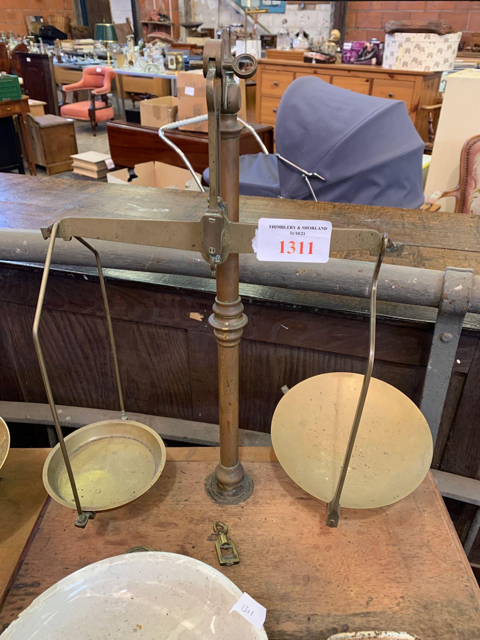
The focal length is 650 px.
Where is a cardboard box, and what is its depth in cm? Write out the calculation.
Location: (155, 176)
Opposite edges: (107, 173), (200, 178)
Size in the image = sqrt((200 - 107)^2 + (178 - 173)^2) = 93 px
Actual size: about 38.3 cm
Depth = focal length * actual size / size in the image = 650 * 38.3 / 93 = 267.7 cm
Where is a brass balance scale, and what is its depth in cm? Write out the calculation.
Location: (306, 413)
Opposite edges: (206, 44), (329, 524)
Size in the image = sqrt((329 - 206)^2 + (524 - 44)^2) = 496 px
Actual size: about 64.3 cm
Depth = focal length * actual size / size in the image = 650 * 64.3 / 496 = 84.3 cm
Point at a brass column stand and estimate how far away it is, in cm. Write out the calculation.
Location: (228, 301)
Opposite edges: (225, 29), (228, 503)
Size in the image = sqrt((228 - 225)^2 + (503 - 29)^2) = 474 px
Actual size: about 55.3 cm
Depth = focal length * actual size / size in the image = 650 * 55.3 / 474 = 75.8 cm
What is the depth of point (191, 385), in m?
1.22
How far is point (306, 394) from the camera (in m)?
0.92
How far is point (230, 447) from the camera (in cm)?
84.7
